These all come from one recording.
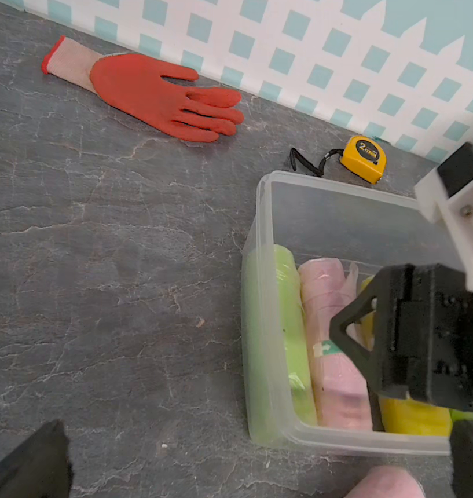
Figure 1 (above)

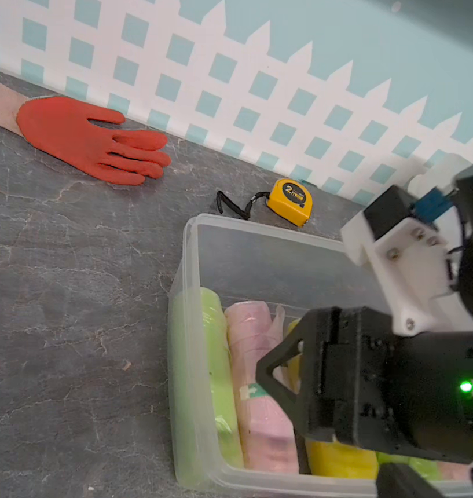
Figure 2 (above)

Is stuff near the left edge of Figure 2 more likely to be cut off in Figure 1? No
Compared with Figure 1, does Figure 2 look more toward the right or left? Right
